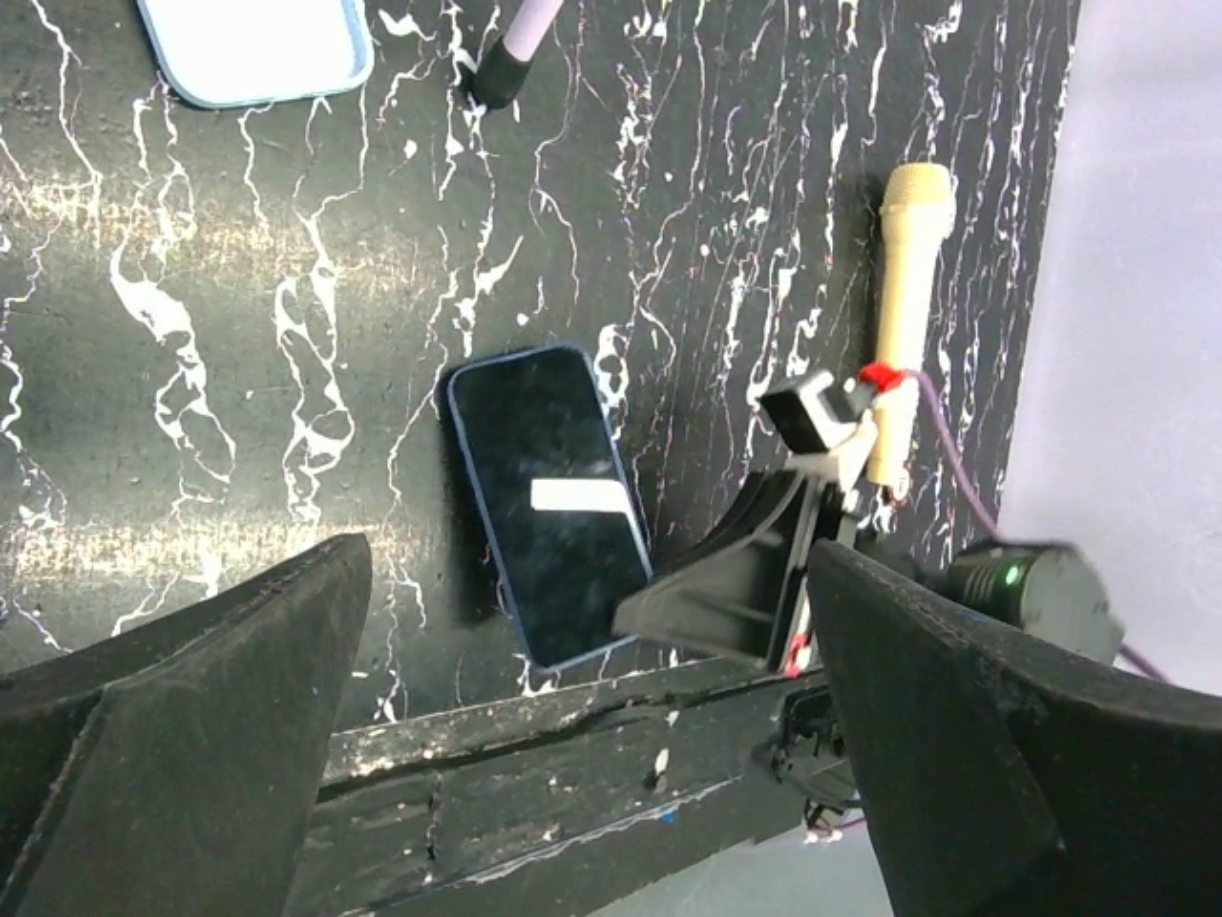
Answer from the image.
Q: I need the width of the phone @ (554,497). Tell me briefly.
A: The breadth of the phone @ (554,497) is about 7.3 cm.
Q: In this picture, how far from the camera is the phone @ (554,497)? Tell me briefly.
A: Relative to the camera, the phone @ (554,497) sits at a depth of 35.3 cm.
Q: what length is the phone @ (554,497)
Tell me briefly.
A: Measured along its longest side, the phone @ (554,497) is about 14.6 cm.
